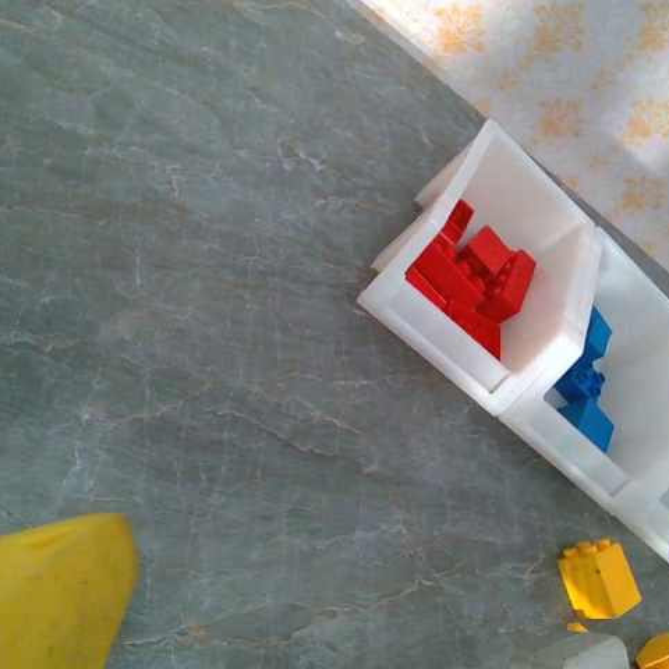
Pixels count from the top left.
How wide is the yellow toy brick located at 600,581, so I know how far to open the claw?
4.2 centimeters
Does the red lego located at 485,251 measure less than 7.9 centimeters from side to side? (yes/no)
Yes
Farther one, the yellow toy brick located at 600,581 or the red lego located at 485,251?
The red lego
